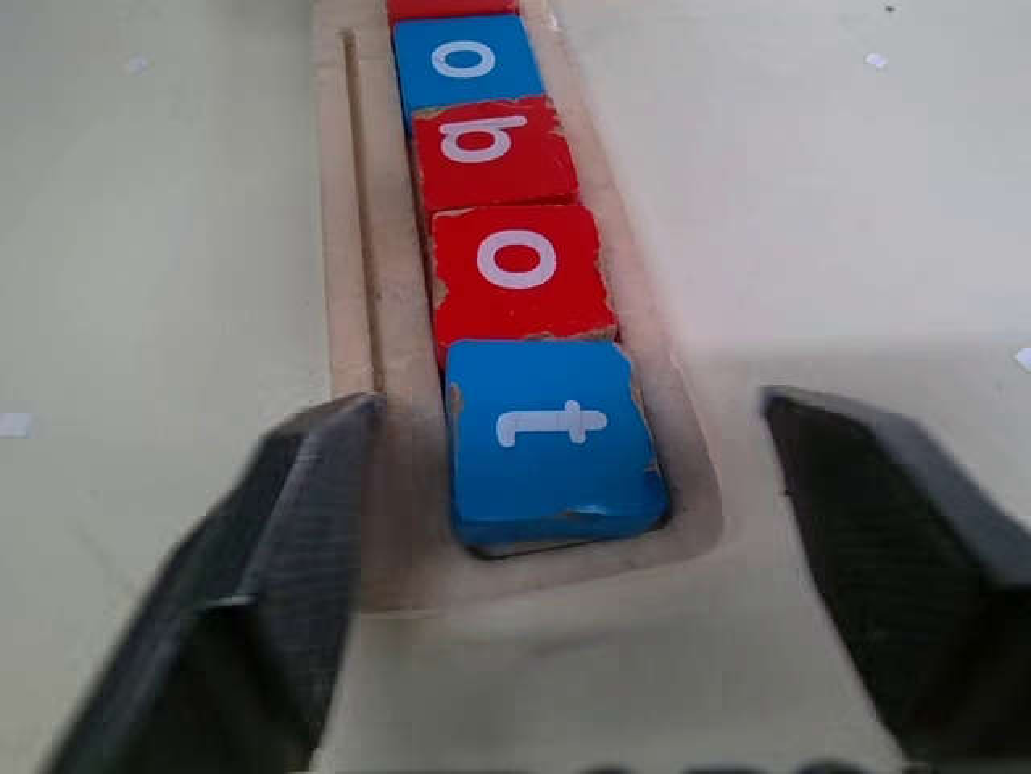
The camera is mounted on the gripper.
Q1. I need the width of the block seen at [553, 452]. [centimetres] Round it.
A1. 3 cm

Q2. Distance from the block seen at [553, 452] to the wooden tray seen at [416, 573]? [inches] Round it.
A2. 1 in

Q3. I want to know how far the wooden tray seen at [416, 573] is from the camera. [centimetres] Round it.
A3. 9 cm

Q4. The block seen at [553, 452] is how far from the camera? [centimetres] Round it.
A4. 9 cm

